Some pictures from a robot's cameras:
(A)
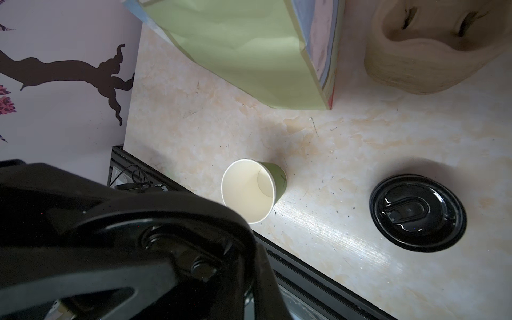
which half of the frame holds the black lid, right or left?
right

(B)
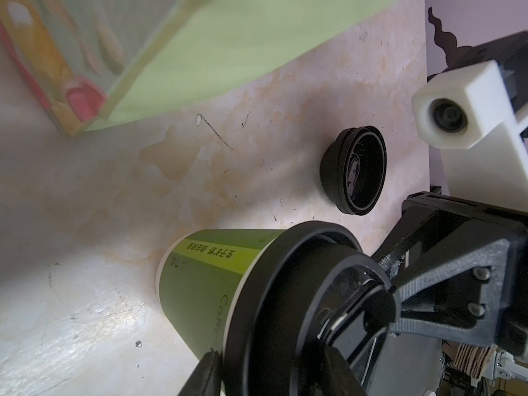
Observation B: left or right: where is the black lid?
right

